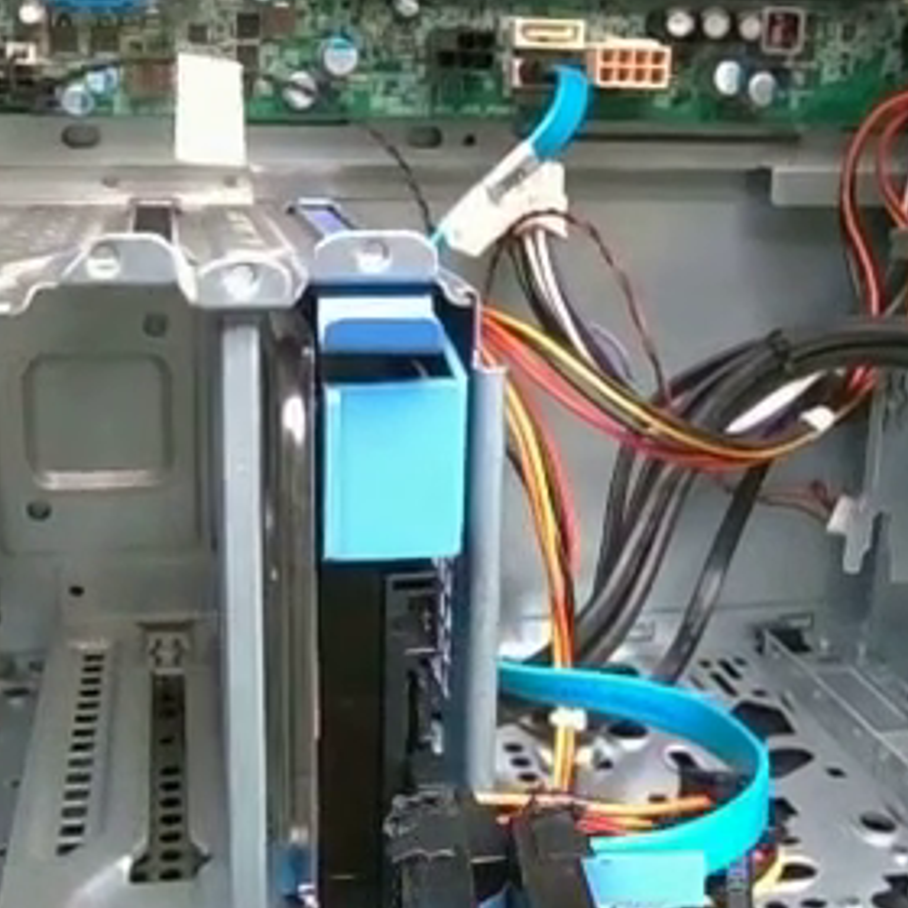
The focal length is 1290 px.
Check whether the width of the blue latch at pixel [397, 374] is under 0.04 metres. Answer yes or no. yes
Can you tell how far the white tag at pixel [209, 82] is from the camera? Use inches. 10.0
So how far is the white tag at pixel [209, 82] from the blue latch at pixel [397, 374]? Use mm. 99
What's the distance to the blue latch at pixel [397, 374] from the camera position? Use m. 0.183
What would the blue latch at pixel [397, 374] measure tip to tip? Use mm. 39
